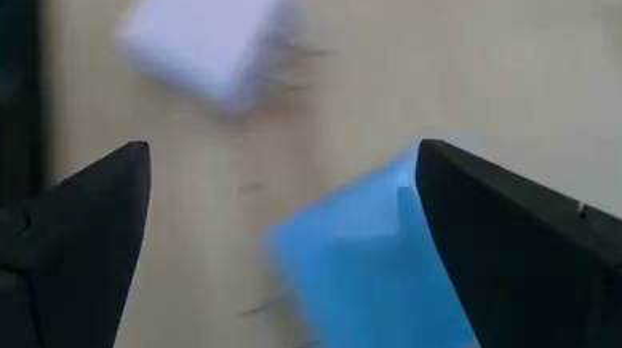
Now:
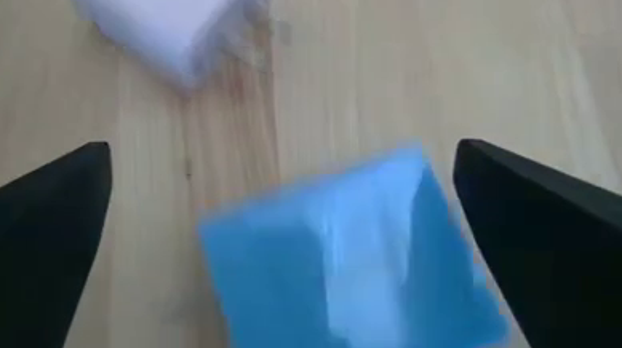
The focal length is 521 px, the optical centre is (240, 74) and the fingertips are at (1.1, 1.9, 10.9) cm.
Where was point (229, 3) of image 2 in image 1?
[259, 36]
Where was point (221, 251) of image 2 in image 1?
[289, 252]
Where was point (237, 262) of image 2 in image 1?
[304, 260]
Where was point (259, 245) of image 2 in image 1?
[321, 242]
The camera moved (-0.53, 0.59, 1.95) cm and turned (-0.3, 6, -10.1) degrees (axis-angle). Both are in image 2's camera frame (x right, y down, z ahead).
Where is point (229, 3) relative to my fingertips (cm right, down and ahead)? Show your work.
Same point in image 1: (259, 36)
Lens distortion: small
With the camera's turn undone = (259, 36) rotated by (0.3, -6, 10.1) degrees = (211, 32)
Parallax in y = 32 - 3 = 29 px
Pixels from centre = 32 - 74 = -42 px
Depth = (focal length * move down - pixels from centre * move ahead) / parallax = (521 * 0.59 - (-42) * 1.95) / 29 = (307.39 - (-81.9)) / 29 = 389.29 / 29 = 13.4 cm
Right of the camera = (x - centre x) * depth / focal length = (229 - 240) * 13.4 / 521 = -0.3 cm
Down from the camera = (y - centre y) * depth / focal length = (3 - 74) * 13.4 / 521 = -1.8 cm
From the fingertips = (right, down, depth) - fingertips = (-0.3, -1.8, 13.4) - (1.1, 1.9, 10.9) = (-1.4, -3.7, 2.5) cm
Between the fingers? no
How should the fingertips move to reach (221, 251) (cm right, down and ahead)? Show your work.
Same point in image 1: (289, 252)
Lens distortion: small
With the camera's turn undone = (289, 252) rotated by (0.3, -6, 10.1) degrees = (203, 250)
Parallax in x = 203 - 221 = -18 px
Pixels from centre = 203 - 240 = -37 px
Depth = (focal length * move right - pixels from centre * move ahead) / parallax = (521 * (-0.53) - (-37) * 1.95) / (-18) = (-276.13 - (-72.15)) / (-18) = -203.98 / (-18) = 11.3 cm
Right of the camera = (x - centre x) * depth / focal length = (221 - 240) * 11.3 / 521 = -0.4 cm
Down from the camera = (y - centre y) * depth / focal length = (251 - 74) * 11.3 / 521 = 3.8 cm
From the fingertips = (right, down, depth) - fingertips = (-0.4, 3.8, 11.3) - (1.1, 1.9, 10.9) = (-1.5, 1.9, 0.4) cm
Between the fingers? no
